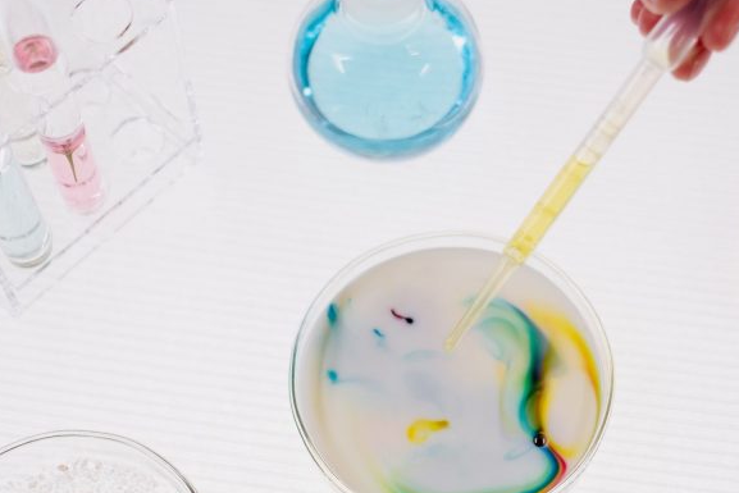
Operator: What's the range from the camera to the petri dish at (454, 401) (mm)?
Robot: 523
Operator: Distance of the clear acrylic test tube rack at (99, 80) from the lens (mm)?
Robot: 575
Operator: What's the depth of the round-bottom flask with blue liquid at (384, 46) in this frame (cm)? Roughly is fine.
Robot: 55
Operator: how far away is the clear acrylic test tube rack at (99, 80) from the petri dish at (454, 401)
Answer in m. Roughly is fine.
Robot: 0.16
